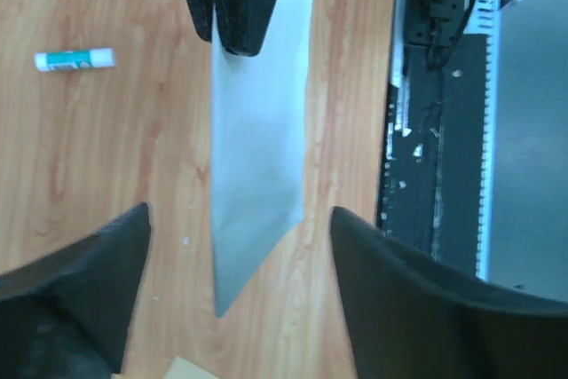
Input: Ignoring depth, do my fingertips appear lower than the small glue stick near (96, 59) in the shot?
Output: Yes.
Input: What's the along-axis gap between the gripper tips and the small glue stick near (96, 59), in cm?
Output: About 27.5 cm.
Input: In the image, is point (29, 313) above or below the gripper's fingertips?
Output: Below.
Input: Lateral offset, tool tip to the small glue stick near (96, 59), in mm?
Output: Left: 159 mm.
